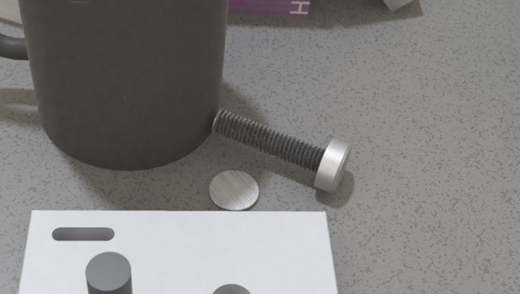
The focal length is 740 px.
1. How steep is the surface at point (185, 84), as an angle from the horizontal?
approximately 90 degrees
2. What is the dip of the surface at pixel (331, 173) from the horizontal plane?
approximately 58 degrees
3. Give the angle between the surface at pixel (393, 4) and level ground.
approximately 90 degrees
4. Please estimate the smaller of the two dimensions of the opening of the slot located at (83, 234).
approximately 0.6 centimeters
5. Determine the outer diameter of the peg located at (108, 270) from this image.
approximately 1.3 centimeters
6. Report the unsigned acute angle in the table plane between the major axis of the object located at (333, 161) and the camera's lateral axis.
approximately 24 degrees
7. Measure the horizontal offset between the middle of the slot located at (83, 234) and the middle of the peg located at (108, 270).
approximately 4.8 centimeters
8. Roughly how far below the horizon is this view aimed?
approximately 49 degrees
